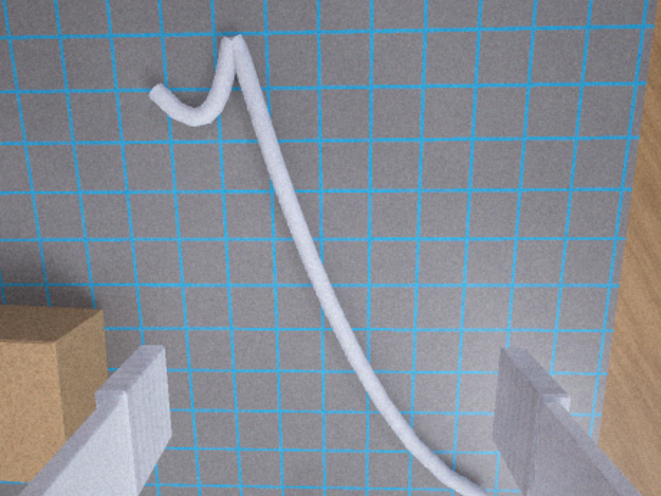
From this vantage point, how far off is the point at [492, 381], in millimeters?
190 millimeters
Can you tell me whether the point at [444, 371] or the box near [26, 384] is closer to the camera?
the box near [26, 384]
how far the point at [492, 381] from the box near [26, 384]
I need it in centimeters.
17.9 centimeters
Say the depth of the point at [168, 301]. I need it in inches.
7.3 inches
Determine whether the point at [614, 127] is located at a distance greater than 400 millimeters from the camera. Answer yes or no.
no
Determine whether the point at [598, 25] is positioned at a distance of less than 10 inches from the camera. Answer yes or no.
yes
